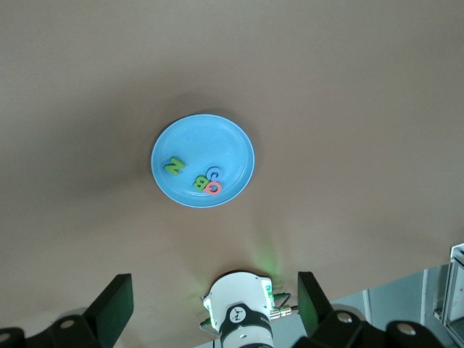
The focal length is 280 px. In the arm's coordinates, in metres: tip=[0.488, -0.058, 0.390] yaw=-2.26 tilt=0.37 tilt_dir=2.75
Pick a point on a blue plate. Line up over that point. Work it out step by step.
Blue plate: pixel (205, 141)
Spot straight below the gripper: (199, 113)
Error right in the image ~ 0.007 m
Error up in the image ~ -0.063 m
Image right, in the arm's axes = (cos(yaw), sin(yaw)) = (cos(-2.26), sin(-2.26)) = (-0.636, -0.772)
Image up, in the arm's axes = (-sin(yaw), cos(yaw)) = (0.772, -0.636)
Move = error right * image right + error up * image up = 0.007 * (-0.636, -0.772) + (-0.063) * (0.772, -0.636) = (-0.053, 0.035) m
Goal = tip + move = (0.488, -0.058) + (-0.053, 0.035) = (0.435, -0.023) m
Length of the move = sqrt((-0.053)**2 + 0.035**2) = 0.064 m
Lined up before moving (within 0.02 m)? 0.064 >= 0.02, so no
